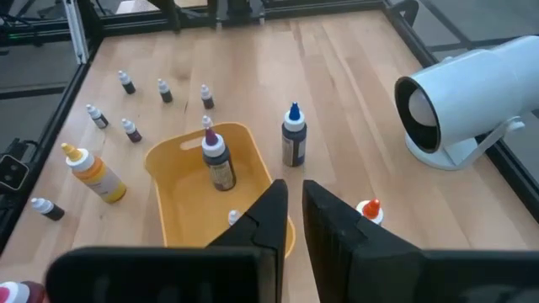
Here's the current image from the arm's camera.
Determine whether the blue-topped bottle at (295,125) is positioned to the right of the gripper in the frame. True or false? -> True
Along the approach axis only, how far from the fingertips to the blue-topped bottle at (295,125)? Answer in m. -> Approximately 0.251 meters
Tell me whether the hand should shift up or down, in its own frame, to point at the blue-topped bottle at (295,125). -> Down
